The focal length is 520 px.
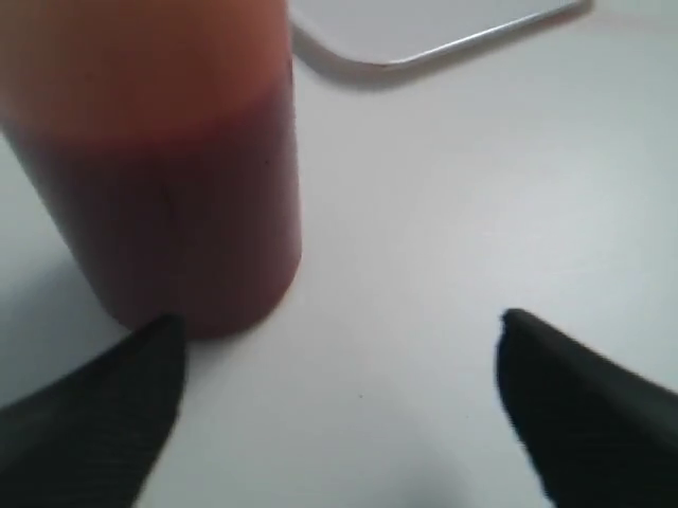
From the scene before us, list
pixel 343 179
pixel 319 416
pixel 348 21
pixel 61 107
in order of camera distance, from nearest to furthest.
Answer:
pixel 61 107, pixel 319 416, pixel 343 179, pixel 348 21

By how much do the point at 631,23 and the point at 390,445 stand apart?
0.303 m

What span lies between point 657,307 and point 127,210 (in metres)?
0.179

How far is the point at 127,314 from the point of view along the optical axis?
156 mm

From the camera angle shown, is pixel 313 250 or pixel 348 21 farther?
pixel 348 21

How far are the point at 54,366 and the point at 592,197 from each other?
21.0cm

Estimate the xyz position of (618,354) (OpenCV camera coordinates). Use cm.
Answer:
(9.3, 4.1, 17.5)

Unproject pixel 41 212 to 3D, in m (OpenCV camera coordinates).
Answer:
(-0.109, -0.007, 0.195)

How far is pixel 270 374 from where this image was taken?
0.161 m

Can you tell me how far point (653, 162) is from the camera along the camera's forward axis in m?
0.239

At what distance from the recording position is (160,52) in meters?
0.089

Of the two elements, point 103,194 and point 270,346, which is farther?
point 270,346

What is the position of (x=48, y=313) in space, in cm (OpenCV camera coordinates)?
(-9.2, 2.7, 16.8)

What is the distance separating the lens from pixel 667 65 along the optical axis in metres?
0.293

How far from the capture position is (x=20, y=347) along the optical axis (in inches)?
6.31

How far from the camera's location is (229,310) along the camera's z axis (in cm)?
15.7

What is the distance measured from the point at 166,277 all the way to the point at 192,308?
1.7 cm

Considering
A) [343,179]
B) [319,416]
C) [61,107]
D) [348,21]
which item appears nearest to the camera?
[61,107]

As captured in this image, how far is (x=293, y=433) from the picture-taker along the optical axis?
0.491 ft

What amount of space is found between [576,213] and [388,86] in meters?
0.109

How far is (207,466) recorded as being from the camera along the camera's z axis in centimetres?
14.2

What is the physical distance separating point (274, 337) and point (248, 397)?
21 mm
